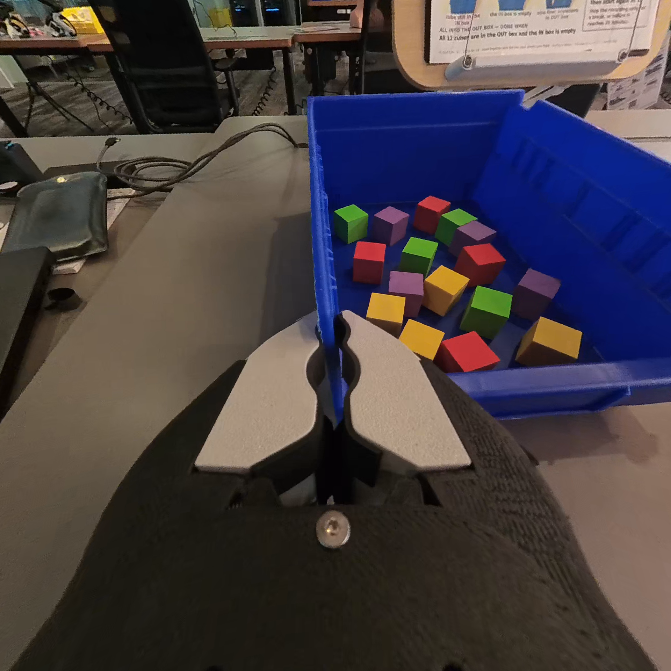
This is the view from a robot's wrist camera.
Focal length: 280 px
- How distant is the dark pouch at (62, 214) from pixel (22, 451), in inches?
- 13 inches
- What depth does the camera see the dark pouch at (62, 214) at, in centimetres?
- 36 centimetres
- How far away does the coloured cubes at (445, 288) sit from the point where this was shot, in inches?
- 8 inches
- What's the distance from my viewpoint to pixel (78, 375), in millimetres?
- 198 millimetres
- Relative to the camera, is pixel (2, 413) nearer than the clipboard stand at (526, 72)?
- yes
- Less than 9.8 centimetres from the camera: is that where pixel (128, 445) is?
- no
